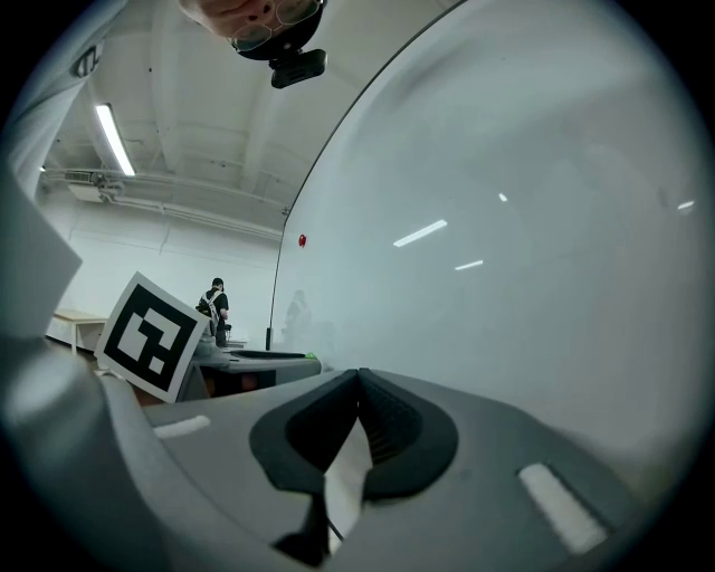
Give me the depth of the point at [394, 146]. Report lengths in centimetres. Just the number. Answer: 15.1
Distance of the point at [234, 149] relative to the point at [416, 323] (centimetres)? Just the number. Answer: 338.1
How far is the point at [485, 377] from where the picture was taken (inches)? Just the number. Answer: 2.7
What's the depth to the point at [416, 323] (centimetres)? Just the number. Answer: 11.0
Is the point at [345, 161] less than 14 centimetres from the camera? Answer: Nope
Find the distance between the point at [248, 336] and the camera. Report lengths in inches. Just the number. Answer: 104.5
